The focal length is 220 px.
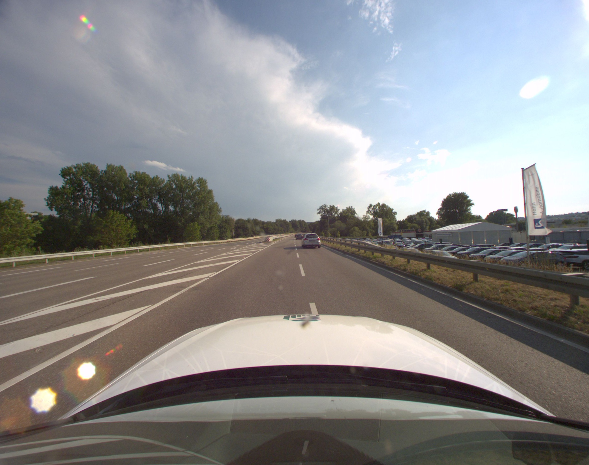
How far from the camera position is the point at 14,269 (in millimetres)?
14817

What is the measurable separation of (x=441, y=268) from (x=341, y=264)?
403 cm

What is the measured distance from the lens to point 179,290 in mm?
6027

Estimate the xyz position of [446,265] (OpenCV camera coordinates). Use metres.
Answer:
(4.26, 0.98, 6.34)

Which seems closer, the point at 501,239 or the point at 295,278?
the point at 295,278

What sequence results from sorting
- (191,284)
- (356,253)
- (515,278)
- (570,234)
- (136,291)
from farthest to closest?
1. (570,234)
2. (356,253)
3. (191,284)
4. (136,291)
5. (515,278)

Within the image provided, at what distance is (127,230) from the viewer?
41.3 m

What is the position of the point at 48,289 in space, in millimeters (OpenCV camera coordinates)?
(-8081, 1862, 7107)

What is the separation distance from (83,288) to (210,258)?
7.96 meters

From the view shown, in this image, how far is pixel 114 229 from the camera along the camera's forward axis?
40434mm

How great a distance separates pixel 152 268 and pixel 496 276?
13.1 metres

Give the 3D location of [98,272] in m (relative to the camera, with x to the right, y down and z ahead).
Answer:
(-9.96, 2.01, 10.99)

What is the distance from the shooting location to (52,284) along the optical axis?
26.5 ft

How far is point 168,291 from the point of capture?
587cm

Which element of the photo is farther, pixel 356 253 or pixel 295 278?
pixel 356 253

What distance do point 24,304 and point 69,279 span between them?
452cm

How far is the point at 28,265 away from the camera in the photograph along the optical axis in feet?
54.6

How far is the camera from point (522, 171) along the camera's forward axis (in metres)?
13.6

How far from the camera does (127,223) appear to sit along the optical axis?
4163 cm

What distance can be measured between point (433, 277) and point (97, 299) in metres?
9.02

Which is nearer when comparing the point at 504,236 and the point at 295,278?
the point at 295,278

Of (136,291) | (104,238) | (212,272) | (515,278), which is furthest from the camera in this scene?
(104,238)

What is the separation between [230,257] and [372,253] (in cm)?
901
